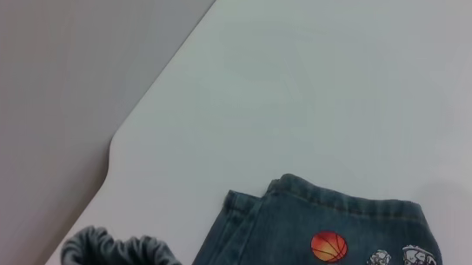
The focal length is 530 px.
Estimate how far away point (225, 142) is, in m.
0.52
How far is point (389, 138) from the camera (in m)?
0.51
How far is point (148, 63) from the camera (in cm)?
55.4
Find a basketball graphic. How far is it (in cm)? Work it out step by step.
Position in the image: (329, 245)
Opposite edges: (311, 247), (347, 247)
Size in pixels = 347 - 311 = 36 px
Physical size ≈ 2.8 cm
Depth = focal length × physical size / size in pixels = 530 × 2.8 / 36 = 41.2 cm
